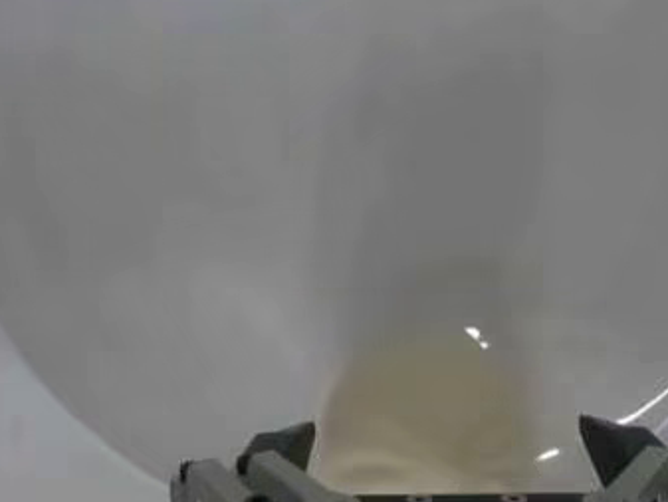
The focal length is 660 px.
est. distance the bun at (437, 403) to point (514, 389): 0.032 m
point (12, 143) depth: 0.231 m
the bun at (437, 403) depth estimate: 0.264 m
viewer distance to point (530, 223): 0.247 m
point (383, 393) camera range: 0.263 m
